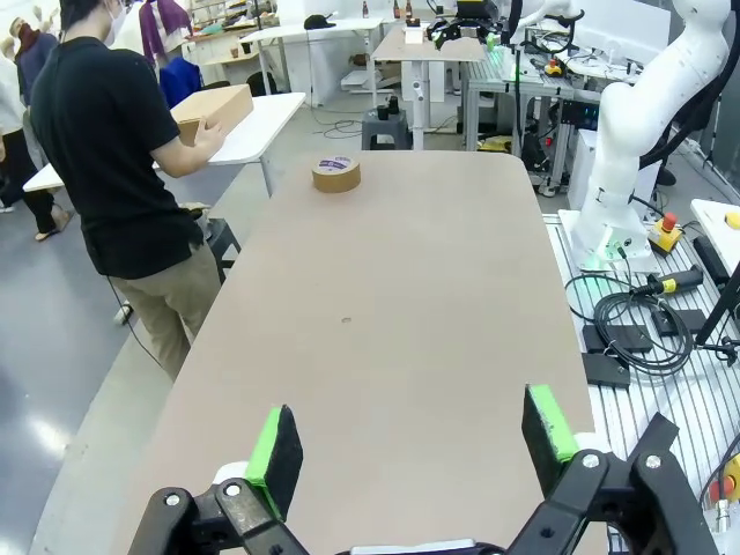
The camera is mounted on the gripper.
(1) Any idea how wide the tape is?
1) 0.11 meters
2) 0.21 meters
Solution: 1) 0.11 meters
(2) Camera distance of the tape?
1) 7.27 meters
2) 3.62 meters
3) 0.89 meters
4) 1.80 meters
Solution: 3) 0.89 meters
